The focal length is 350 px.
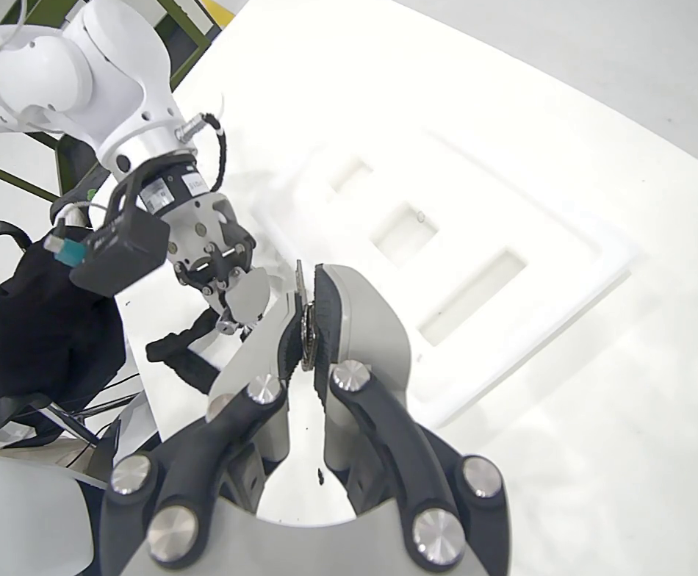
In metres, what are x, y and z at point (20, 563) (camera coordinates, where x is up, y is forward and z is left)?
(-0.322, 0.339, 0.380)

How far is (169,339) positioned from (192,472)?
417 millimetres

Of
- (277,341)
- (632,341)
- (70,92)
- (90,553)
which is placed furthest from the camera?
(90,553)

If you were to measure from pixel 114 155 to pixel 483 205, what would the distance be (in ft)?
1.036

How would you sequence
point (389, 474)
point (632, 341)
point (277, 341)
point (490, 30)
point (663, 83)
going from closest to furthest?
point (389, 474) < point (277, 341) < point (632, 341) < point (663, 83) < point (490, 30)

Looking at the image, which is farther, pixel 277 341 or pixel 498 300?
pixel 498 300

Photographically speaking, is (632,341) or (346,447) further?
(632,341)

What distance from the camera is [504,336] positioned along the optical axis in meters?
0.277

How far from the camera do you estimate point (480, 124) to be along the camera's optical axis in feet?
1.194

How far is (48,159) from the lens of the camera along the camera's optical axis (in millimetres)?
2070

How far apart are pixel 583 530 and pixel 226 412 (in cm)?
31.0

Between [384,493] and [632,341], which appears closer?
[384,493]

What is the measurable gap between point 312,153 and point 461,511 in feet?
1.263

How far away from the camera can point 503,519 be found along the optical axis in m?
0.065

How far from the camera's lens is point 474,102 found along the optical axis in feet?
1.221

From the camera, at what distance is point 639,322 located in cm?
27.7

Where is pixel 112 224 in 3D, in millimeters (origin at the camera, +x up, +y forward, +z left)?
(40, 207, 151)

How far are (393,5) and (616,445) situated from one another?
1.791ft

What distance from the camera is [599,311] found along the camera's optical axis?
29.0 cm

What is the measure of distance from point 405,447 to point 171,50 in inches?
52.84

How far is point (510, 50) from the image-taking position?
1.056 meters

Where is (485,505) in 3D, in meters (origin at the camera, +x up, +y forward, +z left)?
(-0.042, 0.067, -0.026)

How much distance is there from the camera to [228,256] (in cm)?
30.1
